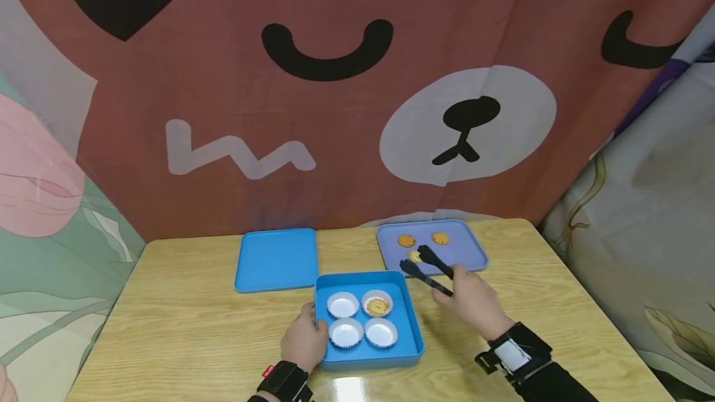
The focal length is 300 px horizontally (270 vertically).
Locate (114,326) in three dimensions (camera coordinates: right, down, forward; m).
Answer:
(-0.491, 0.282, 0.570)

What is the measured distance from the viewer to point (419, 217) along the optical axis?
0.800 m

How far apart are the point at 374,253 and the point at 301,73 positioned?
0.465 metres

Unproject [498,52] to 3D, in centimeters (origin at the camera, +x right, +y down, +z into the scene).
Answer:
(21.9, -25.8, 50.0)

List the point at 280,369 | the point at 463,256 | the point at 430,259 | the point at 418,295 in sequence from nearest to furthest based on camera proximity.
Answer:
the point at 280,369 → the point at 430,259 → the point at 418,295 → the point at 463,256

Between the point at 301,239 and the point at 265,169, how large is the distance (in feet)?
0.736

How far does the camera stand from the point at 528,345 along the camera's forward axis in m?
0.410

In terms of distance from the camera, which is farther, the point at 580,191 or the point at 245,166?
the point at 580,191

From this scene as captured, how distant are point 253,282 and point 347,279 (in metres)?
0.206

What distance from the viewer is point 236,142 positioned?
552 millimetres

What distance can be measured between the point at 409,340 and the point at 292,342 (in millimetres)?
222

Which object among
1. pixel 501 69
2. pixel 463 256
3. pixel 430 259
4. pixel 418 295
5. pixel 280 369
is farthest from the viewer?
pixel 463 256

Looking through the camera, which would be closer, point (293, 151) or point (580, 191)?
point (293, 151)

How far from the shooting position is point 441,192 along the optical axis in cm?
73.6

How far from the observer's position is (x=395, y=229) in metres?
0.788

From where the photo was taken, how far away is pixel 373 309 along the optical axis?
60.5cm

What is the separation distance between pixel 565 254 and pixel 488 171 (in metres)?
0.300

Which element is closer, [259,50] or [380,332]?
[259,50]

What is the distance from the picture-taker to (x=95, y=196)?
57.4 cm

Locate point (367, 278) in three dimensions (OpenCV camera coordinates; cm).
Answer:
(2.0, 18.3, 64.2)

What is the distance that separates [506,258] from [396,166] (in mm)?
374

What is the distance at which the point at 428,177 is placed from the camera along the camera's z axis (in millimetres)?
686

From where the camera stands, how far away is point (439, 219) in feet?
2.680
